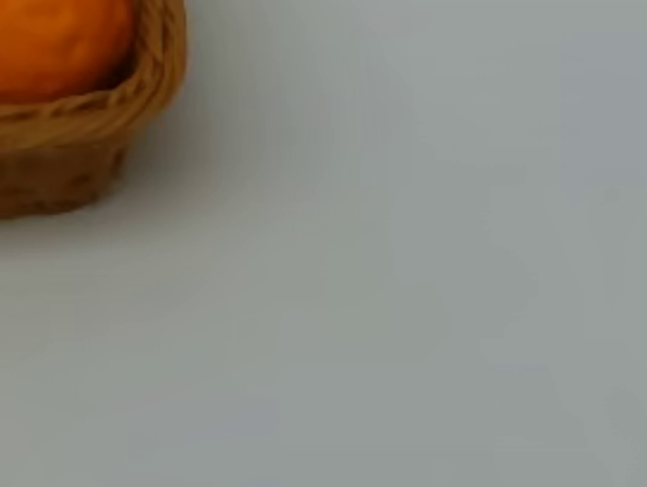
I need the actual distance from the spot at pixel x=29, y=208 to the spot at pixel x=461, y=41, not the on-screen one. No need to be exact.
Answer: 21 centimeters
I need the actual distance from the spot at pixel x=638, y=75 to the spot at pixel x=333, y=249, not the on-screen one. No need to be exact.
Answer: 17 centimeters
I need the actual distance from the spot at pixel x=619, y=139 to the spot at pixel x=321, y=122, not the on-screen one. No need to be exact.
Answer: 12 centimeters
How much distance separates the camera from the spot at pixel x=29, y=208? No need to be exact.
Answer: 55 centimeters
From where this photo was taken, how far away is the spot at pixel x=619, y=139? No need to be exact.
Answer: 59 centimeters
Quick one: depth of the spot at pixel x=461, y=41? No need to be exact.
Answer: 64 centimeters
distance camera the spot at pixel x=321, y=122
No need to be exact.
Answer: 60 centimeters
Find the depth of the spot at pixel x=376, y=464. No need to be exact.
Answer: 47 centimeters
